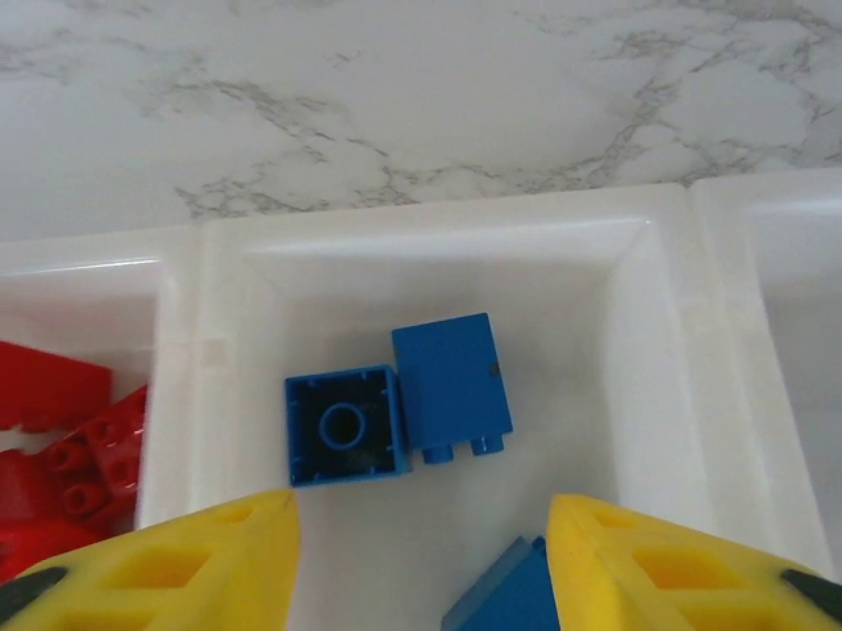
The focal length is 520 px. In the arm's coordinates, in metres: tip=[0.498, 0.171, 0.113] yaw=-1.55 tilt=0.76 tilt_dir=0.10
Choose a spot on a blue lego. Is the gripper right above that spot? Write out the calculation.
Blue lego: at (449, 368)
Spot straight below the gripper: (445, 507)
Offset right in the image ~ 0.003 m
Offset up in the image ~ 0.042 m
Image right, in the arm's axes = (cos(yaw), sin(yaw)) = (cos(-1.55), sin(-1.55)) = (0.021, -1.000)
Image up, in the arm's axes = (-sin(yaw), cos(yaw)) = (1.000, 0.021)
Move = offset right * image right + offset up * image up = 0.003 * (0.021, -1.000) + 0.042 * (1.000, 0.021) = (0.042, -0.002) m
Target = tip + move = (0.498, 0.171) + (0.042, -0.002) = (0.540, 0.169) m
Length of the move = sqrt(0.042**2 + (-0.002)**2) = 0.042 m
Lined up (within 0.02 m)? 0.042 >= 0.02, so no
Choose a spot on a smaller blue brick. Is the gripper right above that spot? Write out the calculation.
Smaller blue brick: at (509, 598)
Spot straight below the gripper: (445, 507)
Offset right in the image ~ 0.019 m
Offset up in the image ~ -0.022 m
Image right, in the arm's axes = (cos(yaw), sin(yaw)) = (cos(-1.55), sin(-1.55)) = (0.021, -1.000)
Image up, in the arm's axes = (-sin(yaw), cos(yaw)) = (1.000, 0.021)
Move = offset right * image right + offset up * image up = 0.019 * (0.021, -1.000) + (-0.022) * (1.000, 0.021) = (-0.022, -0.019) m
Target = tip + move = (0.498, 0.171) + (-0.022, -0.019) = (0.476, 0.152) m
Length of the move = sqrt((-0.022)**2 + (-0.019)**2) = 0.029 m
Lined up (within 0.02 m)? 0.029 >= 0.02, so no
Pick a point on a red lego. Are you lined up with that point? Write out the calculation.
Red lego: at (50, 391)
Spot straight below the gripper: (445, 507)
Offset right in the image ~ -0.130 m
Offset up in the image ~ 0.037 m
Image right, in the arm's axes = (cos(yaw), sin(yaw)) = (cos(-1.55), sin(-1.55)) = (0.021, -1.000)
Image up, in the arm's axes = (-sin(yaw), cos(yaw)) = (1.000, 0.021)
Move = offset right * image right + offset up * image up = -0.130 * (0.021, -1.000) + 0.037 * (1.000, 0.021) = (0.034, 0.131) m
Target = tip + move = (0.498, 0.171) + (0.034, 0.131) = (0.532, 0.302) m
Length of the move = sqrt(0.034**2 + 0.131**2) = 0.135 m
Lined up (within 0.02 m)? 0.135 >= 0.02, so no
